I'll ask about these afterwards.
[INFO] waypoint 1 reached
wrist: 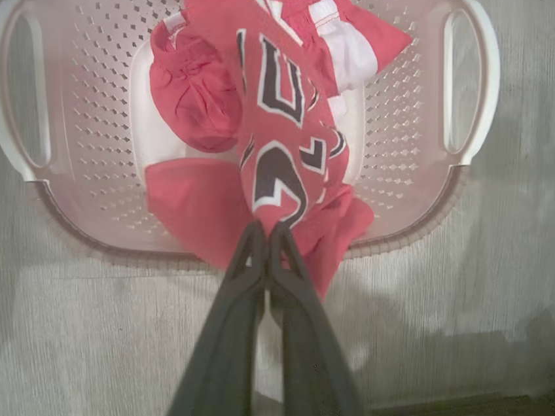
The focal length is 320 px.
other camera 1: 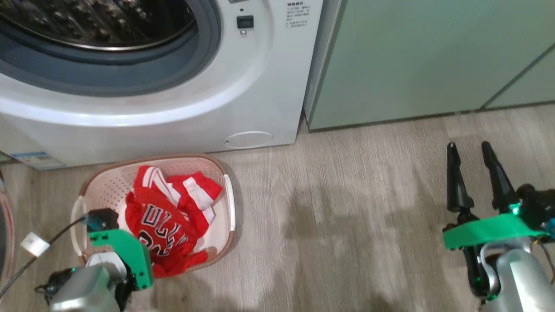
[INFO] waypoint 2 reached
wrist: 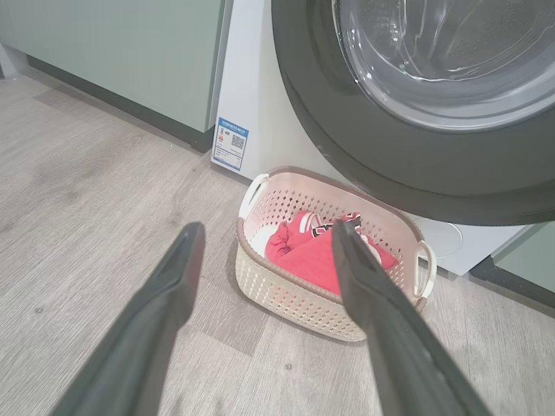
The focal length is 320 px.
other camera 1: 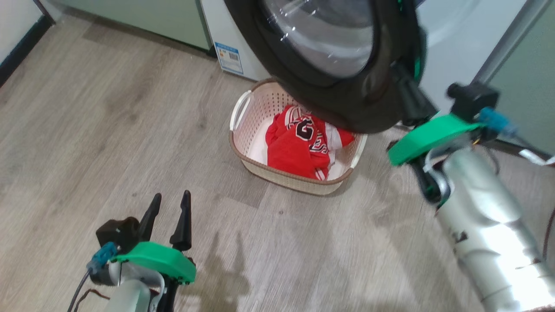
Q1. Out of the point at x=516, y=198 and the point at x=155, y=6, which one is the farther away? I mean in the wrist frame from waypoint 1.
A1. the point at x=516, y=198

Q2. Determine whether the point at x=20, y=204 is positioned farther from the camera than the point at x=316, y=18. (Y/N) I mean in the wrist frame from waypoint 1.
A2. Y

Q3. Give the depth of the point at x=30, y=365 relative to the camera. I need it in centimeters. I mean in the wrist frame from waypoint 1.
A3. 35.6 cm

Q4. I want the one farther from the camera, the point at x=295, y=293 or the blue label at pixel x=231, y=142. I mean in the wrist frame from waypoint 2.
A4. the blue label at pixel x=231, y=142

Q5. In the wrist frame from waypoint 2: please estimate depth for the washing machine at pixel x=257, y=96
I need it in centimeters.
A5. 59.1 cm

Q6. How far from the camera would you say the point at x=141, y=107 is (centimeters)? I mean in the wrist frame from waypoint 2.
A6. 76.4 cm

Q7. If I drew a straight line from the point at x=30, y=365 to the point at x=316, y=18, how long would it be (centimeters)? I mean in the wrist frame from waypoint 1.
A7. 47.3 cm

